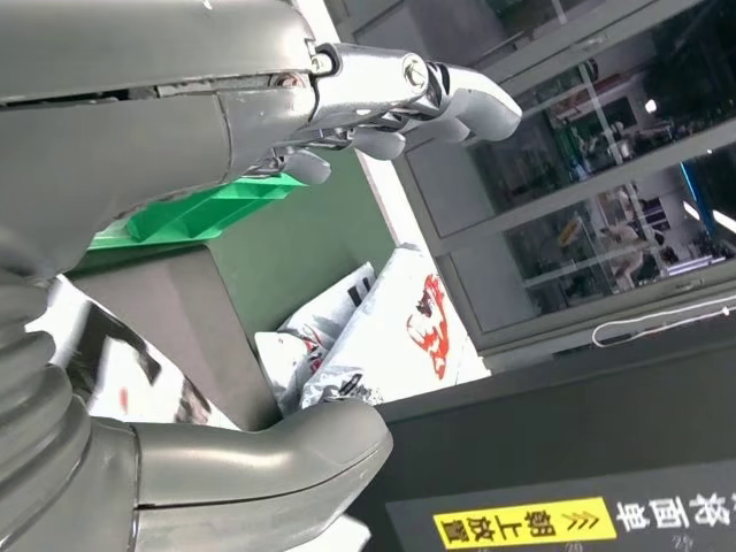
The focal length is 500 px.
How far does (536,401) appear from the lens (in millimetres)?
241

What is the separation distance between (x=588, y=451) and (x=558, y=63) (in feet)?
8.349

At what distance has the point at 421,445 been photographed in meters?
0.276

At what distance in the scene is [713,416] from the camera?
20.6 centimetres

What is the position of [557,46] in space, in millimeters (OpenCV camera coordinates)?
(901, -1091, 2329)

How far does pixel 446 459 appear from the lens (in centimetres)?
27.0

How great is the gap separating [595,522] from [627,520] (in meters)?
0.015

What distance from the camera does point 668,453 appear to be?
0.712 ft

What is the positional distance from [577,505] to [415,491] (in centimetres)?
8.8

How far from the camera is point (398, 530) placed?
294 millimetres

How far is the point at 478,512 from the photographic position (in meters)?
0.267

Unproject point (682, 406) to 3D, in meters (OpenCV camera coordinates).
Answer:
(0.138, 0.057, 0.211)

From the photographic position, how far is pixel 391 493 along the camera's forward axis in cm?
29.1

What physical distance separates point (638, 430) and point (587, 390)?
28 mm

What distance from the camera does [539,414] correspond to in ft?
0.792

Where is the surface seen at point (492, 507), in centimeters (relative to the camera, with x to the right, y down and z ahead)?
(6.7, 12.5, 26.2)
